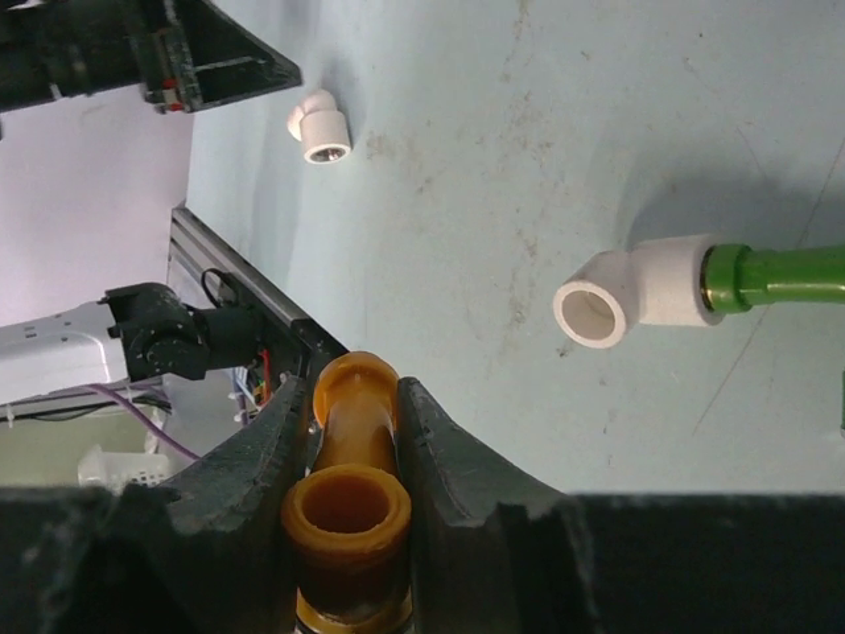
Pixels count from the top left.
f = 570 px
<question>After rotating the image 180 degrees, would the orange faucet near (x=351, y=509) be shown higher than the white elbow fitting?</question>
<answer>yes</answer>
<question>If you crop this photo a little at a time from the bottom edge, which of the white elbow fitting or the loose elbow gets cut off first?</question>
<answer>the white elbow fitting</answer>
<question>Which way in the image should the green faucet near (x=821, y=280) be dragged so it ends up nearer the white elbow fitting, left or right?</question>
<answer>left</answer>
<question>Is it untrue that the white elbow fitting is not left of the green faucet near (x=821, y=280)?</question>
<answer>yes</answer>
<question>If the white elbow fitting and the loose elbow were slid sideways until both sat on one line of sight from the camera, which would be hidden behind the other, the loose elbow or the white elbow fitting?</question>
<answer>the loose elbow</answer>
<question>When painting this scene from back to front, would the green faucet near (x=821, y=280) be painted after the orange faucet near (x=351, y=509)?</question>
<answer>no</answer>
